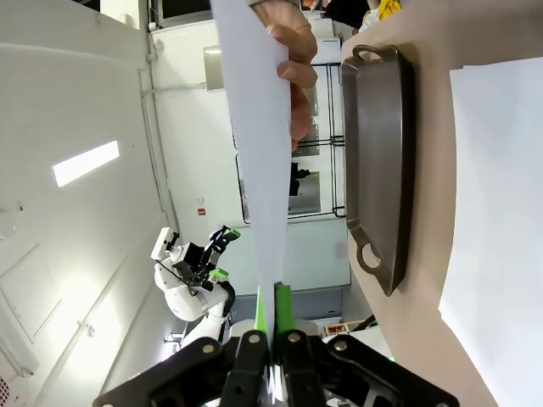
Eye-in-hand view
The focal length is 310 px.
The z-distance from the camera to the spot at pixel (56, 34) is 6ft.
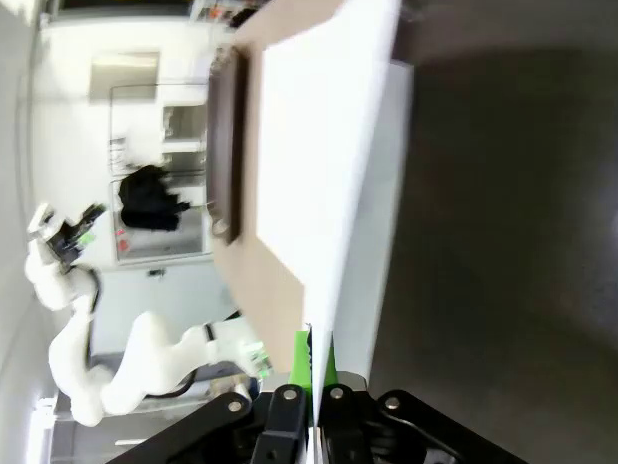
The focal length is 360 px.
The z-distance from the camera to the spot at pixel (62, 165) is 12ft.
